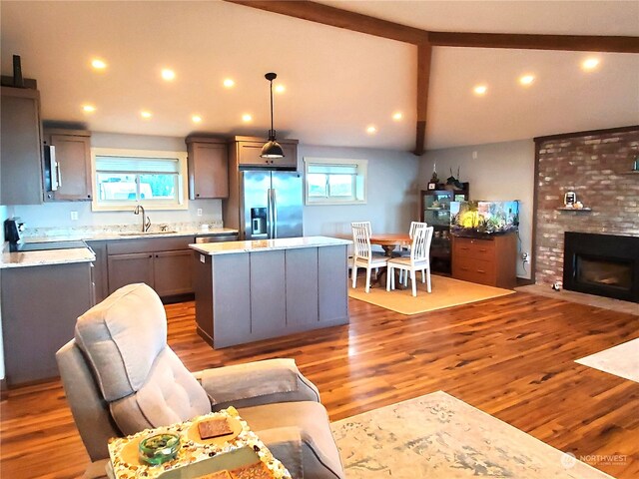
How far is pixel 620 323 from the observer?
4637 millimetres

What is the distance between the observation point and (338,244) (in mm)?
4543

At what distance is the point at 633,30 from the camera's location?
374 cm

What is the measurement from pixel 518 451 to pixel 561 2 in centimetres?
334

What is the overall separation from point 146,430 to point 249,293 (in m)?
2.74

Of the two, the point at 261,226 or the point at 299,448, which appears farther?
the point at 261,226

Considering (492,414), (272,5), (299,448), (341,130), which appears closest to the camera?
(299,448)

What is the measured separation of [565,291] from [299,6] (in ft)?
17.6

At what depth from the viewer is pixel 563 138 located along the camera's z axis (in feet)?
20.0

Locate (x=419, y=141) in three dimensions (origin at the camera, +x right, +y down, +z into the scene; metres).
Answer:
(1.75, -1.71, 7.31)

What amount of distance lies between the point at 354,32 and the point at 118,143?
3.61 m

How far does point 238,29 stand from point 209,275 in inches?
89.0

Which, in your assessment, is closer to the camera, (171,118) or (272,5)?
(272,5)

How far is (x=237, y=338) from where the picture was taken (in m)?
4.07

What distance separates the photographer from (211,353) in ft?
12.6

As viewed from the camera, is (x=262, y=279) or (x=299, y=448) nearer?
(x=299, y=448)

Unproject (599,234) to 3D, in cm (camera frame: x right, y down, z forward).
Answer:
(382, -7, 573)

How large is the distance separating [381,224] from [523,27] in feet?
15.3

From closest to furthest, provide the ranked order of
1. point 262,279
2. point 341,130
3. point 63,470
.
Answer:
point 63,470 → point 262,279 → point 341,130

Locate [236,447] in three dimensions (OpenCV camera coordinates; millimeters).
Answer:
(-247, 617, 1245)

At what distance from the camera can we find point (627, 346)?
12.8 feet

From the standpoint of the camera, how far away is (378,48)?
4418 millimetres

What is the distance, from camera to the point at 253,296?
4.11 metres
